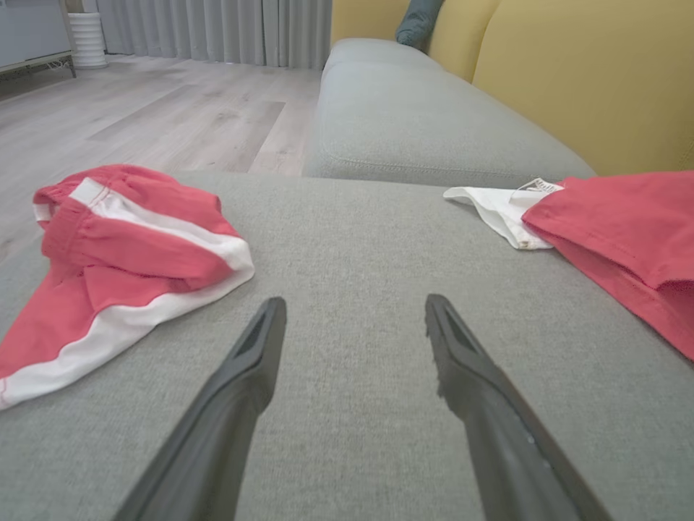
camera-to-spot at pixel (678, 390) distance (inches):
7.8
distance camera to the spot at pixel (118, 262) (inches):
8.7
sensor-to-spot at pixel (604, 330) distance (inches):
9.1
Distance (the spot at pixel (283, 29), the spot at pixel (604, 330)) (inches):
147.3
